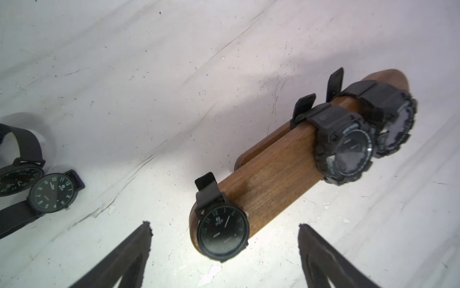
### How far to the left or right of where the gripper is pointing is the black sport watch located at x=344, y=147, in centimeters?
9.5 centimeters right

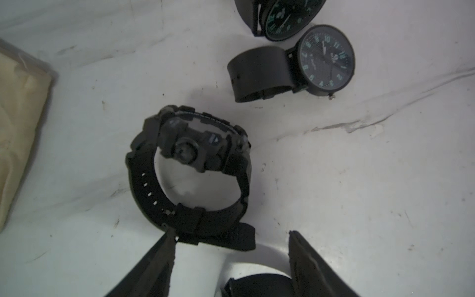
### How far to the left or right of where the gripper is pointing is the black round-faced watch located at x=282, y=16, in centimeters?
2.9 centimeters right

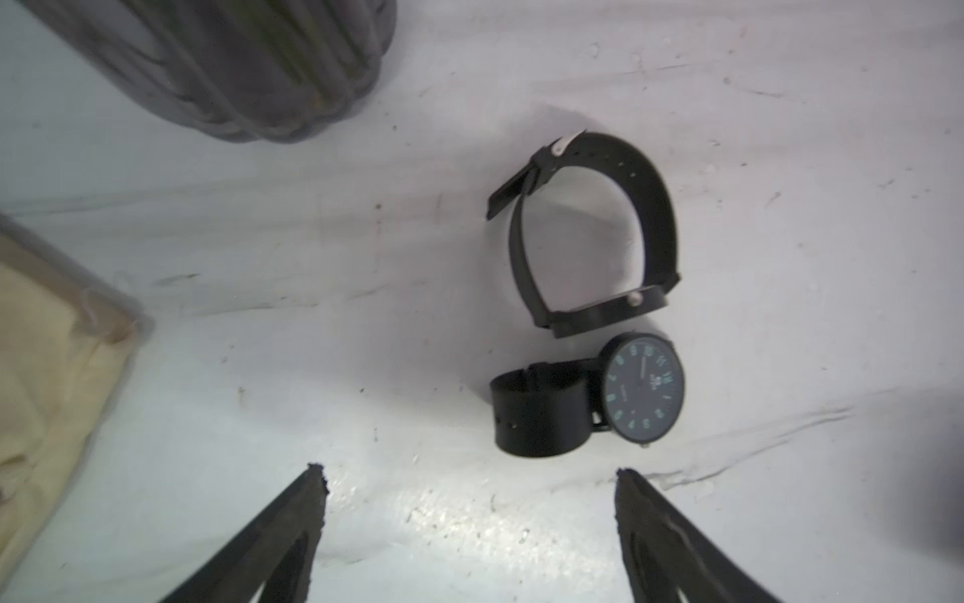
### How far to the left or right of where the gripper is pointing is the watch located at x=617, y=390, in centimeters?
5.5 centimeters right

